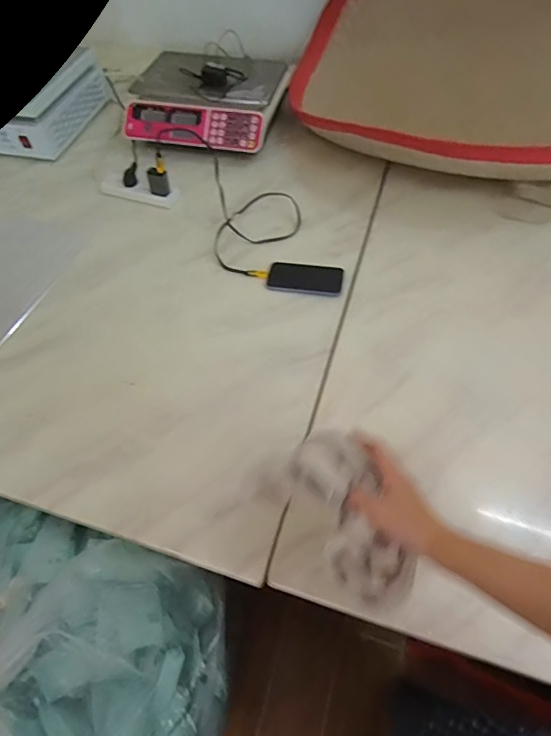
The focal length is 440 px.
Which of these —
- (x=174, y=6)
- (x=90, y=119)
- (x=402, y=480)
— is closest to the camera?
(x=402, y=480)

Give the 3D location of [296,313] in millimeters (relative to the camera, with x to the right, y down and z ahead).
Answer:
(38, -99, 804)

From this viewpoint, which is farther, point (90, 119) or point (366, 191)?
point (90, 119)

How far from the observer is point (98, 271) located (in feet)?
2.983

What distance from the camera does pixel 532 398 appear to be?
73.1cm

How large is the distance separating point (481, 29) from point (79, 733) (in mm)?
1647

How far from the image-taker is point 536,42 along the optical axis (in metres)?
1.118

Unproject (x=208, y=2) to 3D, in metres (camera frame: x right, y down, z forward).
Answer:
(-0.203, -1.104, 1.340)

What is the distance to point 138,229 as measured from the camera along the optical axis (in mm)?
976

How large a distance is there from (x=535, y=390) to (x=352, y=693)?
96.3 cm

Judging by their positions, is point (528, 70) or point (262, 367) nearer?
point (262, 367)

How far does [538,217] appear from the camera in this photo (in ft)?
3.132

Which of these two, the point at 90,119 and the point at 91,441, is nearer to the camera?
the point at 91,441

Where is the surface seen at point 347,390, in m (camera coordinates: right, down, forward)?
(0.116, 0.035, 0.712)

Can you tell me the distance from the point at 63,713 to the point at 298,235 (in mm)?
868

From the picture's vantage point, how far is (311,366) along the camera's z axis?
76.3 centimetres

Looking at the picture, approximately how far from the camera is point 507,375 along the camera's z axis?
0.751 metres

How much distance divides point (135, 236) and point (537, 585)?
92.1 cm

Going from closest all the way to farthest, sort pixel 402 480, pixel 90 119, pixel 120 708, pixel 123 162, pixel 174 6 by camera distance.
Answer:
pixel 402 480
pixel 120 708
pixel 123 162
pixel 90 119
pixel 174 6

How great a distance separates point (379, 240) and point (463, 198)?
23.1 centimetres

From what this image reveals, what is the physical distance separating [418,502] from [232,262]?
0.594m

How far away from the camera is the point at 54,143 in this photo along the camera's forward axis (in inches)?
42.36

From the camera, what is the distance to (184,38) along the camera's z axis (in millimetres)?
1462
